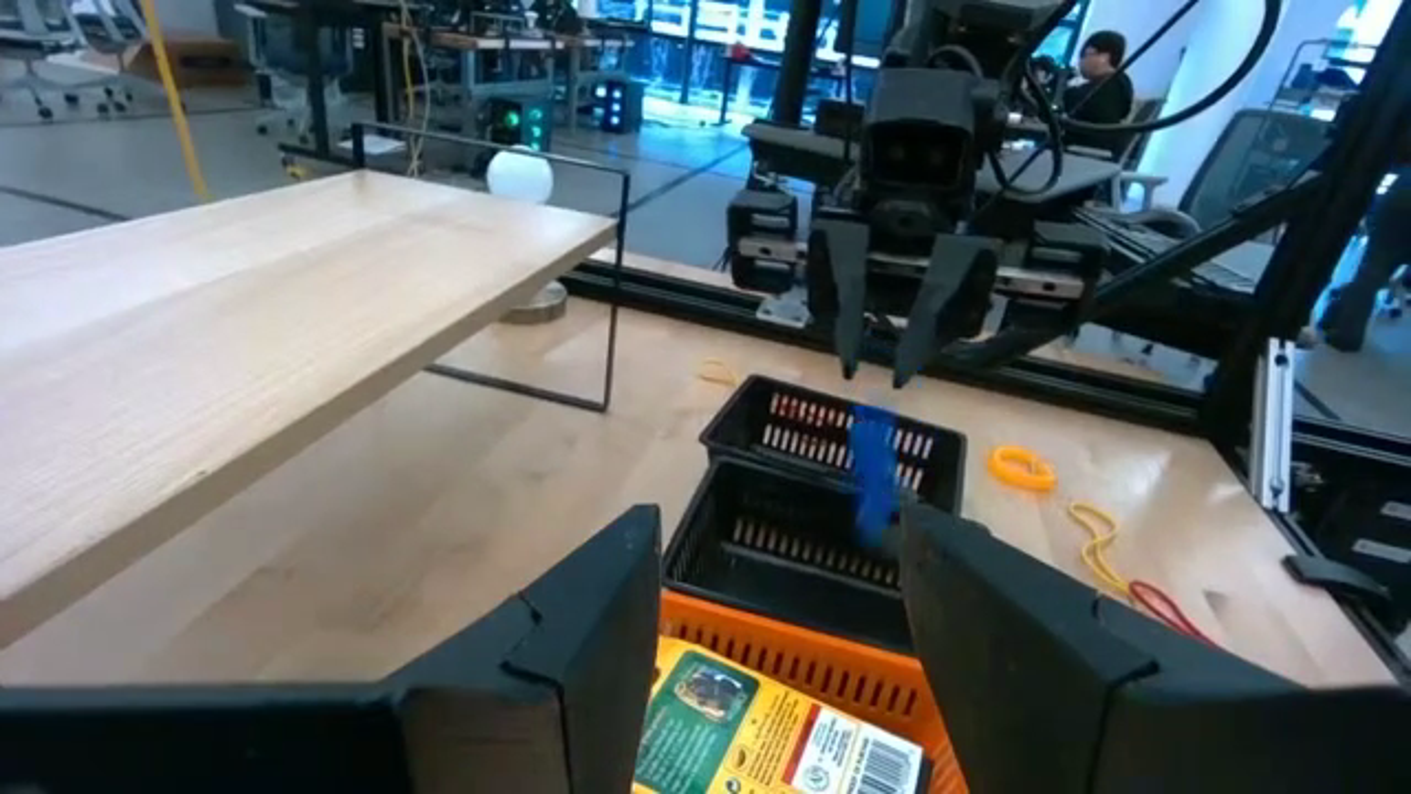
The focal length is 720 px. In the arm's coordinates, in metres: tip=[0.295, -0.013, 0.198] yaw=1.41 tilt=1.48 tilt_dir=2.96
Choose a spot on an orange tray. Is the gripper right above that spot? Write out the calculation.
Orange tray: at (865, 680)
Where the gripper would land: below the image
Gap right in the image ≈ 0.080 m
Gap up in the image ≈ 0.125 m
Image right, in the arm's axes = (cos(yaw), sin(yaw)) = (cos(1.41), sin(1.41)) = (0.160, 0.987)
Image up, in the arm's axes = (-sin(yaw), cos(yaw)) = (-0.987, 0.160)
Move = gap right × image right + gap up × image up = 0.080 × (0.160, 0.987) + 0.125 × (-0.987, 0.160) = (-0.111, 0.099) m
Goal = tip + move = (0.295, -0.013) + (-0.111, 0.099) = (0.184, 0.086) m
Distance to move = √((-0.111)² + 0.099²) = 0.149 m
Lined up (within 0.02 m)? 0.149 ≥ 0.02, so no
